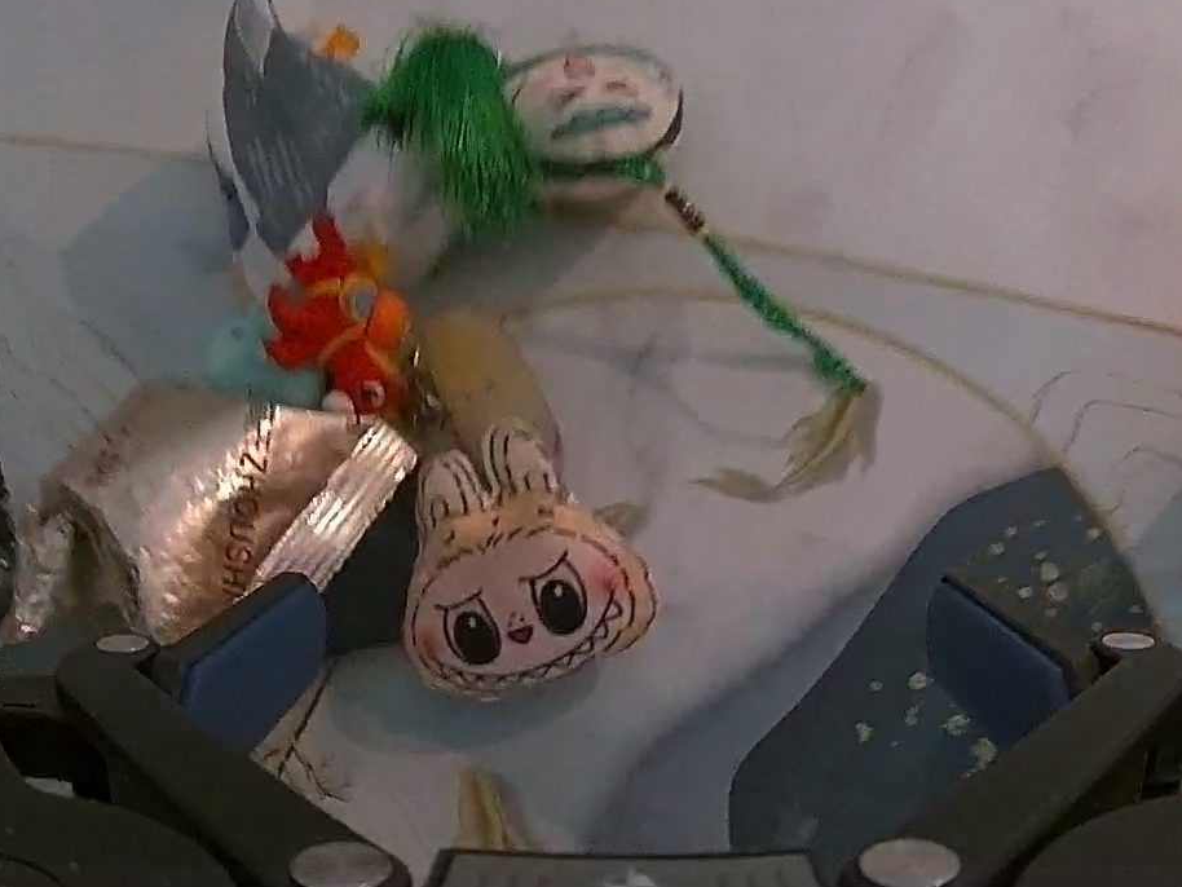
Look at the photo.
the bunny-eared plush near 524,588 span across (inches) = 2
